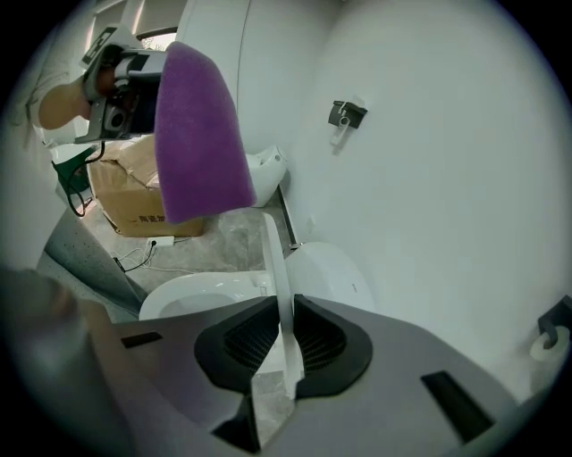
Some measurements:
Let me check the distance from the spot at pixel 294,257 to the spot at pixel 346,330. Answer in inches. A rough figure will do.
=> A straight line from the spot at pixel 294,257 to the spot at pixel 346,330 would be 15in long.
How far would I have to move to get from the spot at pixel 382,195 to the spot at pixel 357,139 in a straight line, in inches? A rough figure will do.
=> In the real scene, the spot at pixel 382,195 and the spot at pixel 357,139 are separated by 13in, point to point.
Need to know the nearer one: the spot at pixel 298,128 or the spot at pixel 382,195.
=> Comparing how far the spot at pixel 298,128 and the spot at pixel 382,195 are from the camera, the nearer is the spot at pixel 382,195.
What distance separates the spot at pixel 198,202 from the spot at pixel 298,128, in inches? A rough figure will do.
=> The direct distance between the spot at pixel 198,202 and the spot at pixel 298,128 works out to 60in.
